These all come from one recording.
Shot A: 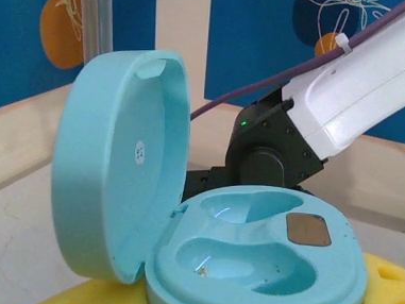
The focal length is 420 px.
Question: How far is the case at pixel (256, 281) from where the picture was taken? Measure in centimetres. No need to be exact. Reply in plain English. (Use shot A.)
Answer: The case at pixel (256, 281) is at a depth of 8 cm.

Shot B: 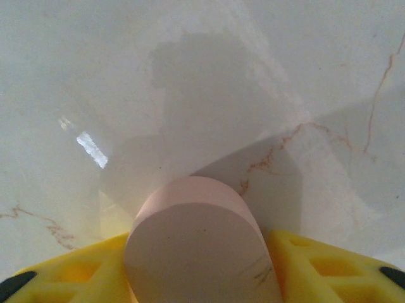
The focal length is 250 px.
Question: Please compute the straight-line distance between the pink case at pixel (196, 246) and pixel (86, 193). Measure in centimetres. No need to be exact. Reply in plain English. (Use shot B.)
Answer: As the crow flies, the pink case at pixel (196, 246) to pixel (86, 193) is 5 cm.

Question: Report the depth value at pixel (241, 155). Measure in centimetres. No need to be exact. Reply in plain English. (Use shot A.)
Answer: The estimated depth of pixel (241, 155) from the camera is 30 cm.

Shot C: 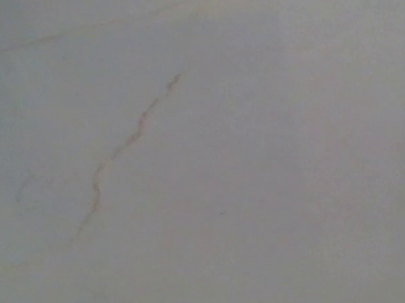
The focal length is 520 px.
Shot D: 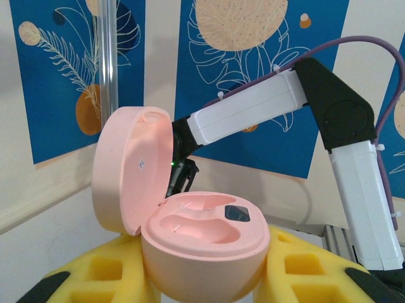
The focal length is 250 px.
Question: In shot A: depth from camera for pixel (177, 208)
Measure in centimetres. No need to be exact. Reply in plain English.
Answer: The camera's distance to pixel (177, 208) comes out to 10 cm.

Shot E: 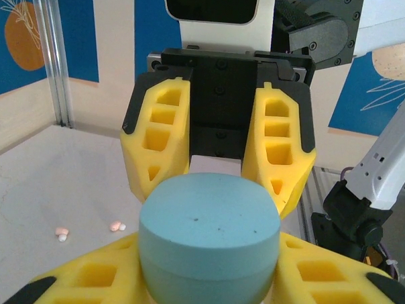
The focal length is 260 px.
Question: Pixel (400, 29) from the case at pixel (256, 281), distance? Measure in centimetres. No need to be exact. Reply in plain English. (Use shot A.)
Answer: The distance separating pixel (400, 29) and the case at pixel (256, 281) is roughly 25 cm.

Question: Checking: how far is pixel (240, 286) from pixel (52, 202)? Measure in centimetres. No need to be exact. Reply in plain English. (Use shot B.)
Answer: The direct distance between pixel (240, 286) and pixel (52, 202) works out to 7 cm.

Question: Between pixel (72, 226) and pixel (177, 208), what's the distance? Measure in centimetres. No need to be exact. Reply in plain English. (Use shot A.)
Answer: The distance separating pixel (72, 226) and pixel (177, 208) is roughly 4 cm.

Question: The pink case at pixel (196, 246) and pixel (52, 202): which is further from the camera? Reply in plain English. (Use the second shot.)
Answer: Between the pink case at pixel (196, 246) and pixel (52, 202), the greater distance from the camera belongs to pixel (52, 202).

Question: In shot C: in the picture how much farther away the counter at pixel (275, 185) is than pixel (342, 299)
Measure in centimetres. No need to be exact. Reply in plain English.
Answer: The range offset of the counter at pixel (275, 185) beyond pixel (342, 299) is 4 cm.

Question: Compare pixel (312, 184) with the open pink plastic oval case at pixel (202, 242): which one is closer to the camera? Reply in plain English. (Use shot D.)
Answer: When pixel (312, 184) and the open pink plastic oval case at pixel (202, 242) are compared by distance to the camera, the closer is the open pink plastic oval case at pixel (202, 242).

